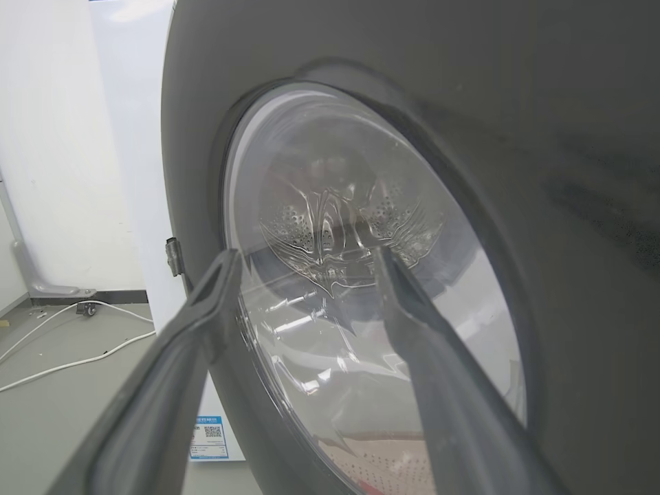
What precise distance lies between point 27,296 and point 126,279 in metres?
0.329

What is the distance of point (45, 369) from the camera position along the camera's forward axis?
0.839 m

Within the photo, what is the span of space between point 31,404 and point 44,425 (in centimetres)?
9.2

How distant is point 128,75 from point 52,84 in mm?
738

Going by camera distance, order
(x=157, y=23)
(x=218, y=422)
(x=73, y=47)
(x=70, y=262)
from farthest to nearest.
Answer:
(x=70, y=262) > (x=73, y=47) > (x=218, y=422) > (x=157, y=23)

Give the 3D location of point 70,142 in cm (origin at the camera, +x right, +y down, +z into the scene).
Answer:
(-72.8, -29.4, 88.9)

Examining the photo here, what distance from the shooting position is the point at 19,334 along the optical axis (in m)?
0.962

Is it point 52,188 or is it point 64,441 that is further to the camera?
point 52,188

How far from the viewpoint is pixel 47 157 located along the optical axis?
902 millimetres

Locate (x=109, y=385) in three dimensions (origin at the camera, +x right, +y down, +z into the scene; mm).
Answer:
(-534, 335, 790)

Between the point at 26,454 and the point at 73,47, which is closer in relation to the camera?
the point at 26,454

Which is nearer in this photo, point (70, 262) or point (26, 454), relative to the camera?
point (26, 454)

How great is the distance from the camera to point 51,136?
0.878m

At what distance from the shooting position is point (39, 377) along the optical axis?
0.814 m

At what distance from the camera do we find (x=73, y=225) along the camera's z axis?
39.20 inches

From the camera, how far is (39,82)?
814 millimetres

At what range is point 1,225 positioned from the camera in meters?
0.932

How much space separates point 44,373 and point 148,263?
2.312ft

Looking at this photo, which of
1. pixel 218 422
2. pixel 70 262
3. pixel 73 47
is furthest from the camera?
pixel 70 262

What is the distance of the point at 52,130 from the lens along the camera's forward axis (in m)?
0.872

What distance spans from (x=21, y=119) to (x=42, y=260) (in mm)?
442

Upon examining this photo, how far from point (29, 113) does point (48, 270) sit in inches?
19.68

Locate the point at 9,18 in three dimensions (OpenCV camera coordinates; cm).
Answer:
(-79.5, -57.0, 74.2)
